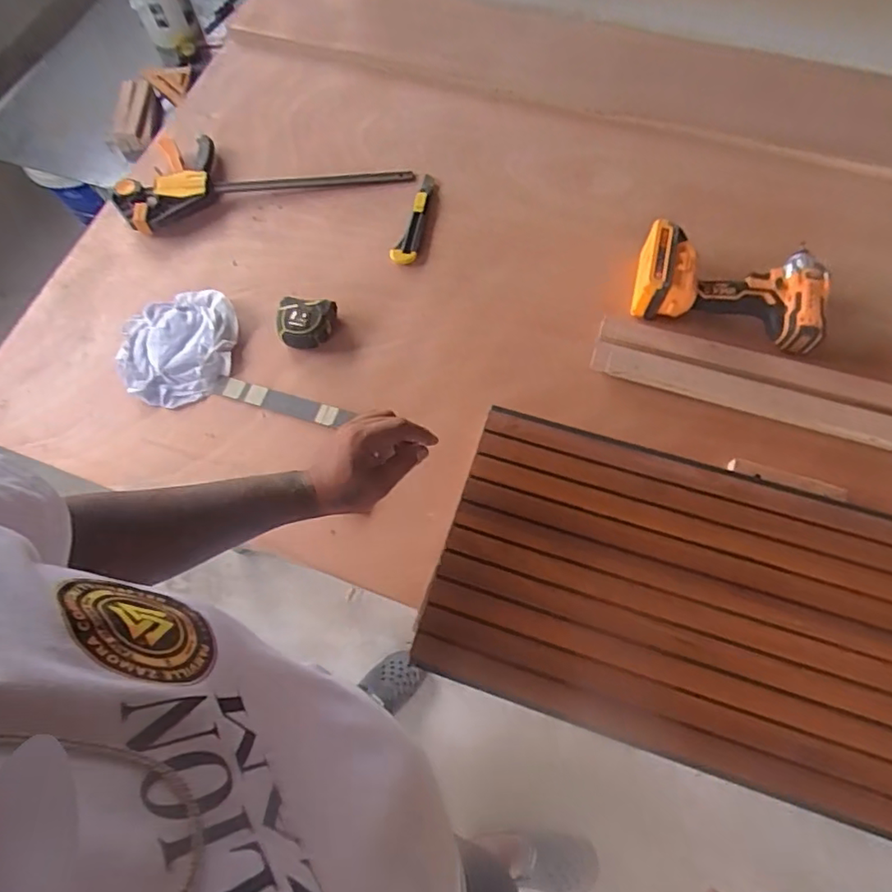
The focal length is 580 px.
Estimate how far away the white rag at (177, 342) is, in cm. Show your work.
Edge pixels: (118, 349), (234, 349)
True size: about 16.2 cm
Size in pixels = 234 - 118 = 116 px
Distance from the camera = focal length * true size / size in pixels = 580 * 16.2 / 116 = 81.0 cm
